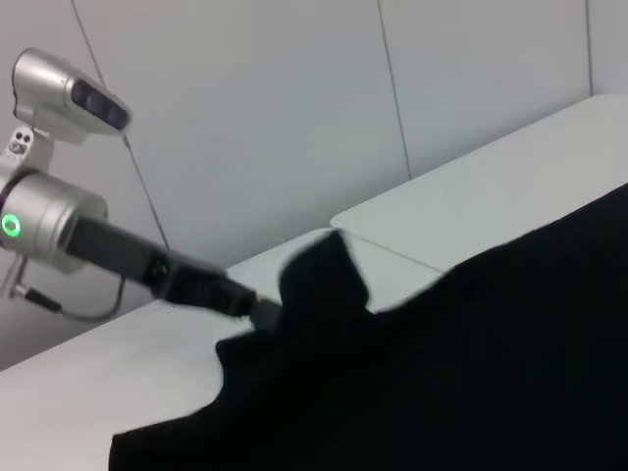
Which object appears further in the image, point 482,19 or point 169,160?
point 482,19

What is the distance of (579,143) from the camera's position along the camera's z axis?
86.1cm

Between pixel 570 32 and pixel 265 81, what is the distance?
0.55 meters

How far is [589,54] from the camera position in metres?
1.03

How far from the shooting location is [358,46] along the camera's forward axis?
0.84 metres

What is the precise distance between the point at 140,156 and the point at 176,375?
30.6 cm

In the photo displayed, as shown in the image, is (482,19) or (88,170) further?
(482,19)

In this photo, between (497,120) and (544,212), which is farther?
(497,120)

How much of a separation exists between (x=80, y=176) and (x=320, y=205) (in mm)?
331

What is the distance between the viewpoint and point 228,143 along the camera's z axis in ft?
2.60

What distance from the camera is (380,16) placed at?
0.84 metres

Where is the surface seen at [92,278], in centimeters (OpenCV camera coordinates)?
(-28.9, 5.3, 76.2)

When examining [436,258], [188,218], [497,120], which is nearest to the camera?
[436,258]

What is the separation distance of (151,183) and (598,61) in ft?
2.54

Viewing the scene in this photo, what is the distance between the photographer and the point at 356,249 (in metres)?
0.72

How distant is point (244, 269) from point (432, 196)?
0.28 meters

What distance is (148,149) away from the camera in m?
0.75

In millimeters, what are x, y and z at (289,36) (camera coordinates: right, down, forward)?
(-40, -265, 791)

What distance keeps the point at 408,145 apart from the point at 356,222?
0.635 ft

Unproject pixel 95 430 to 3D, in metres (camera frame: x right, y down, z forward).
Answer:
(-0.195, 0.168, 0.521)

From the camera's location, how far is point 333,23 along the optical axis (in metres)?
0.81

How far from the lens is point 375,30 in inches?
33.30

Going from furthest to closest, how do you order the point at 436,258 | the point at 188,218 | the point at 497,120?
the point at 497,120, the point at 188,218, the point at 436,258
